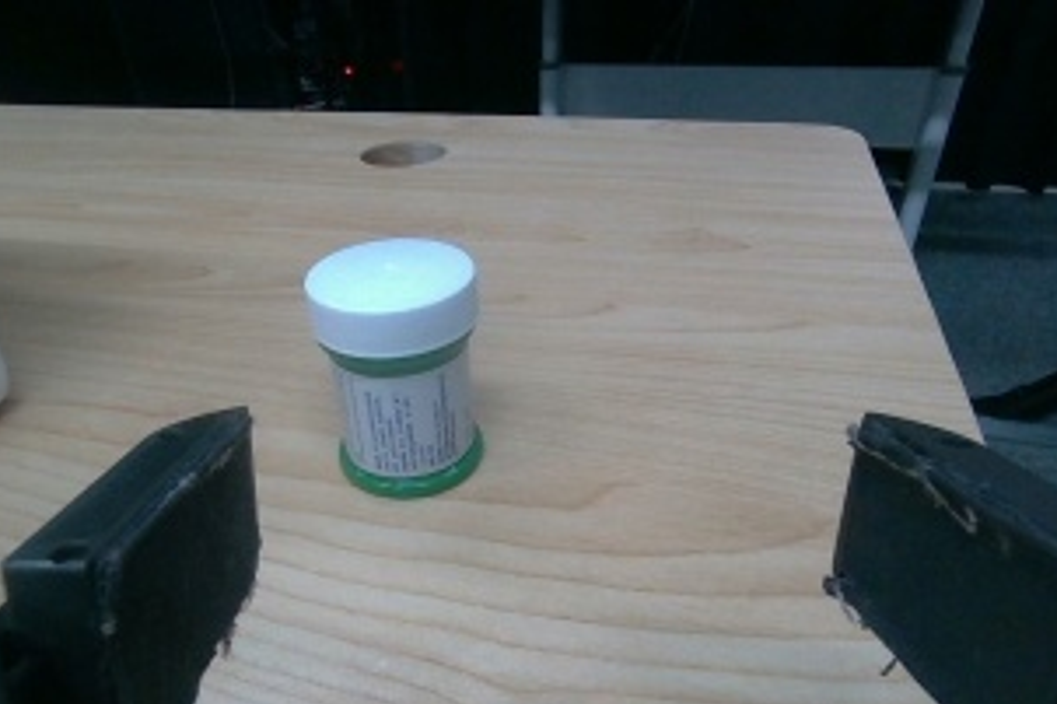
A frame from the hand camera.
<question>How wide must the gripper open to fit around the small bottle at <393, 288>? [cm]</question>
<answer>Approximately 3.1 cm</answer>
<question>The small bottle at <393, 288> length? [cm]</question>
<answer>Approximately 6.3 cm</answer>
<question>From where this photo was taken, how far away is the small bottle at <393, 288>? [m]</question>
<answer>Approximately 0.168 m</answer>
